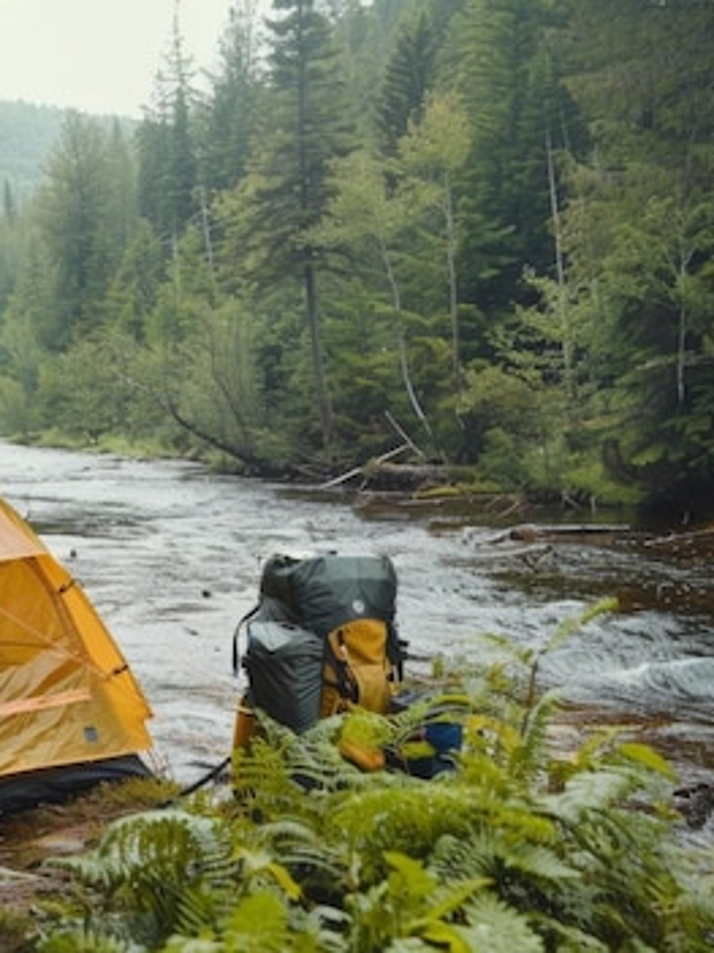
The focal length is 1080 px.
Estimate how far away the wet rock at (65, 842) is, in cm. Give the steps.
Edges: (36, 849), (96, 834)
Actual size ≈ 33.9 cm
Size in the image = √((96 − 36)² + (849 − 834)²) = 62 px
Distance from the camera = focal length × actual size / size in the image = 1080 × 33.9 / 62 = 590.5 cm
